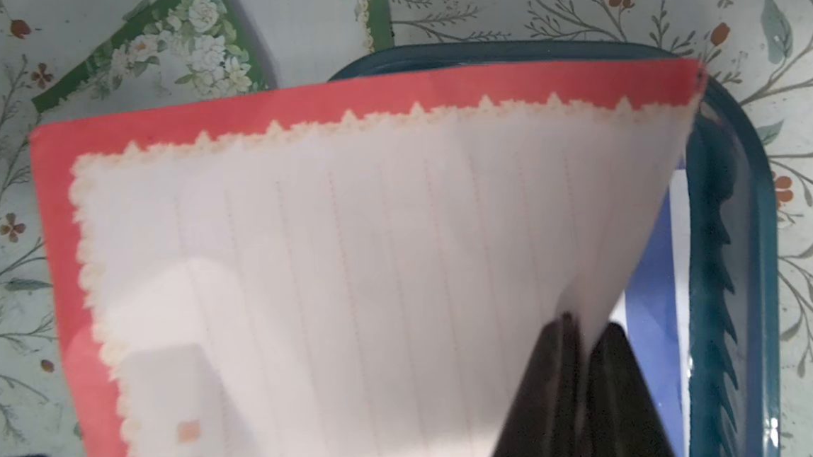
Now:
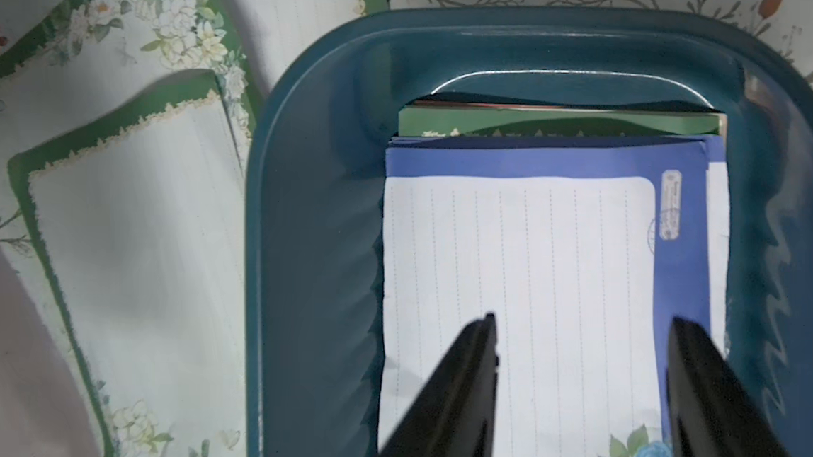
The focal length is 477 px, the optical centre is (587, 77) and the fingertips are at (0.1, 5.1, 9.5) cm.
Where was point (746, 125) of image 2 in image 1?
[700, 138]
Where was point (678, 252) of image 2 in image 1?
[648, 250]
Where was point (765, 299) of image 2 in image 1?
[721, 291]
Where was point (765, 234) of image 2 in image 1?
[720, 233]
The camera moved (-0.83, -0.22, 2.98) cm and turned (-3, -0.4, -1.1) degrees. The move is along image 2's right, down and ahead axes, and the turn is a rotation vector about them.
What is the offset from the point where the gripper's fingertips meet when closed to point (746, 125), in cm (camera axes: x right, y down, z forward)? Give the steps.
Match in image 1: (700, 138)
Lens distortion: small
Corrected for the turn = (700, 138) rotated by (3, 0.4, 1.1) degrees = (702, 115)
Disparity in x = 702 - 746 = -44 px
Pixels from centre = 702 - 587 = 115 px
Depth = (focal length × move right - pixels from centre × move ahead) / disparity = (477 × (-0.83) - 115 × 2.98) / (-44) = (-395.91 - 342.7) / (-44) = -738.61 / (-44) = 16.8 cm
Right of the camera = (x - centre x) × depth / focal length = (746 - 587) × 16.8 / 477 = 5.6 cm
Down from the camera = (y - centre y) × depth / focal length = (125 - 77) × 16.8 / 477 = 1.7 cm
From the fingertips = (right, down, depth) - fingertips = (5.6, 1.7, 16.8) - (0.1, 5.1, 9.5) = (5.5, -3.4, 7.3) cm
Between the fingers? no
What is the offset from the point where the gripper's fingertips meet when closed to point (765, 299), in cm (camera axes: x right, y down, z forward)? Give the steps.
Match in image 1: (721, 291)
Lens distortion: small
Corrected for the turn = (721, 291) rotated by (3, 0.4, 1.1) degrees = (718, 265)
Disparity in x = 718 - 765 = -47 px
Pixels from centre = 718 - 587 = 131 px
Depth = (focal length × move right - pixels from centre × move ahead) / disparity = (477 × (-0.83) - 131 × 2.98) / (-47) = (-395.91 - 390.38) / (-47) = -786.29 / (-47) = 16.7 cm
Right of the camera ≈ 6.2 cm
Down from the camera ≈ 7.3 cm
From the fingertips = (right, down, depth) - fingertips = (6.2, 7.3, 16.7) - (0.1, 5.1, 9.5) = (6.1, 2.2, 7.2) cm
Between the fingers? no
